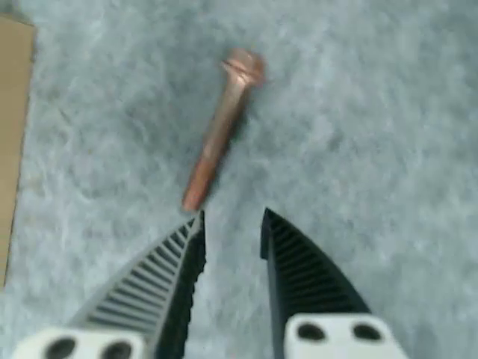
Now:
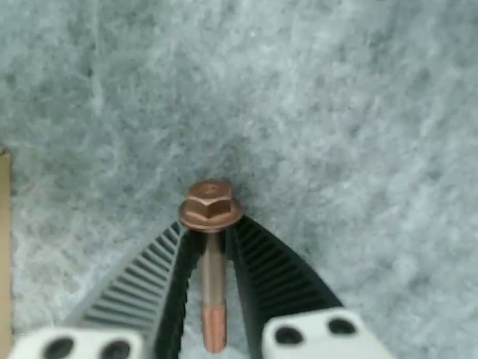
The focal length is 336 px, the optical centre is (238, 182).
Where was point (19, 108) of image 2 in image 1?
out of view
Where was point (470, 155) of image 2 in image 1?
[364, 17]
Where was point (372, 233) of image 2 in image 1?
[290, 96]
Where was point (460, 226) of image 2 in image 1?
[364, 87]
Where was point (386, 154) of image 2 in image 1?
[295, 19]
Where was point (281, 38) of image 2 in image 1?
out of view
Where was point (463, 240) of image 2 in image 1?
[369, 102]
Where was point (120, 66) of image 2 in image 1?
out of view
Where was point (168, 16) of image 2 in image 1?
out of view
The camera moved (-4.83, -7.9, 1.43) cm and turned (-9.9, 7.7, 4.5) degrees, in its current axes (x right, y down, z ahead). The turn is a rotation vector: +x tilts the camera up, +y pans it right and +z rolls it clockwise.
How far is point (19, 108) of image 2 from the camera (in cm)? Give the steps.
In image 1: out of view, so can't triangulate
Depth by eye ≈ 11.1 cm
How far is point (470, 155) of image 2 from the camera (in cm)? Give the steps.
In image 1: (364, 17)
Lens distortion: small
With the camera's turn undone = (364, 17) rotated by (9.9, -7.7, -4.5) degrees = (309, -63)
Shift in y = -63 - 155 = -218 px
Pixels from centre = -63 - 182 = -245 px
Depth = (focal length * move down - pixels from centre * move ahead) / shift = (336 * (-7.9) - (-245) * 1.43) / (-218) = (-2654.4 - (-350.35)) / (-218) = -2304.05 / (-218) = 10.6 cm
